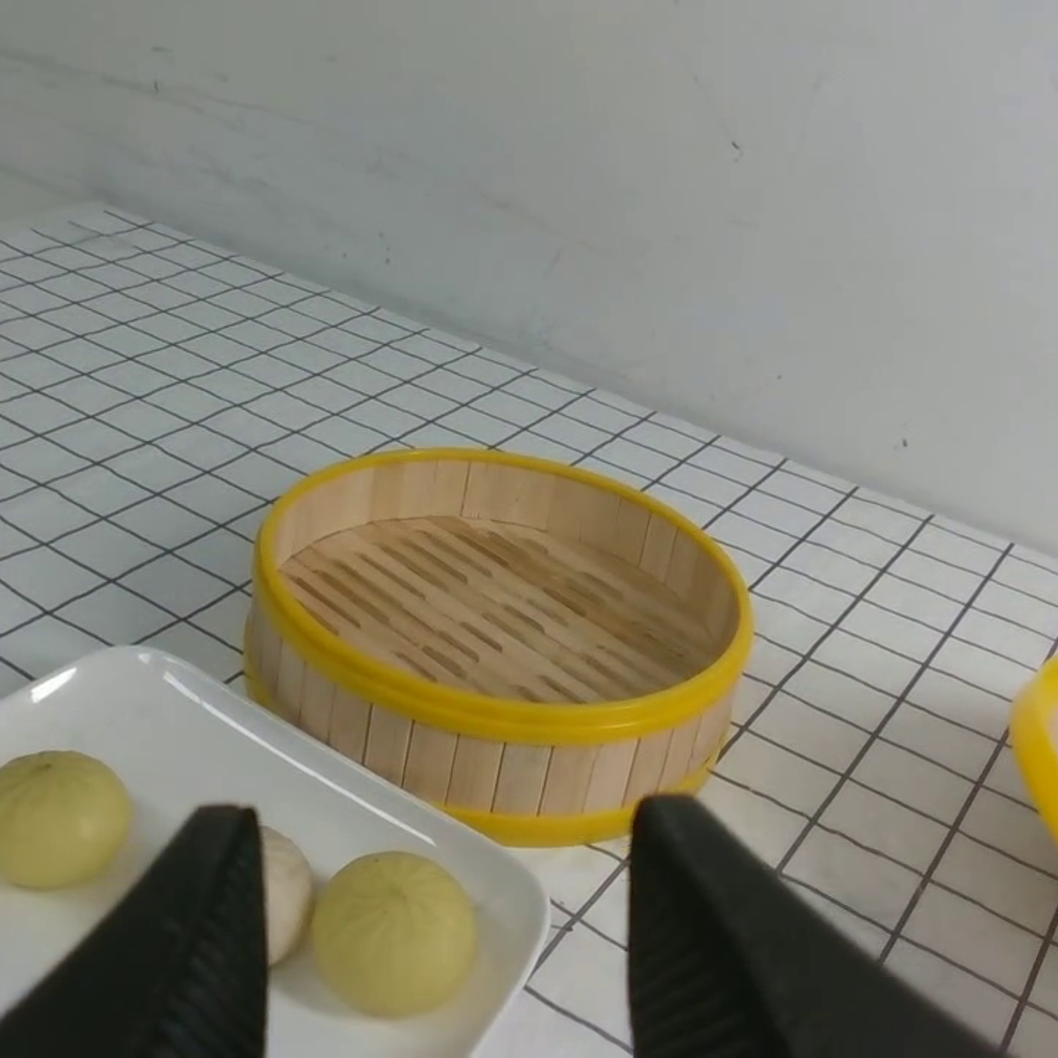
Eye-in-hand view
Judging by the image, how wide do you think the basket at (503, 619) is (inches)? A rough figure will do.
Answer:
Looks like 9 inches.
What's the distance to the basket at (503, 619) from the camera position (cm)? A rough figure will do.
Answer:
I'd estimate 62 centimeters.
